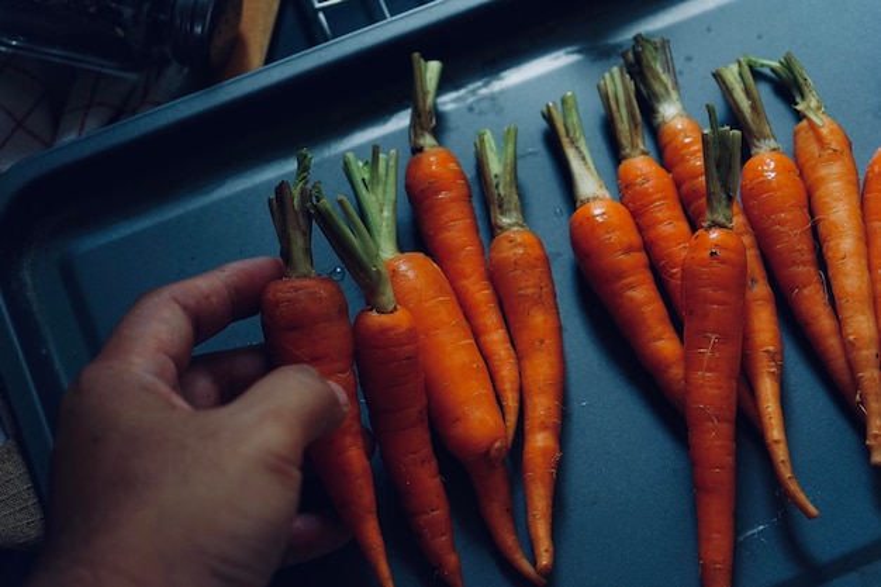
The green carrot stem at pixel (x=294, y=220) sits 51.3 cm from the camera.
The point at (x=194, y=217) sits 58.9 cm from the camera.
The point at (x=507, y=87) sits 59.7 cm from the camera.
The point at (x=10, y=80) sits 61.2 cm from the camera.
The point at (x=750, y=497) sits 53.1 cm from the camera.
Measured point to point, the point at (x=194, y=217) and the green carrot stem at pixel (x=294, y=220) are 9.2 cm apart.
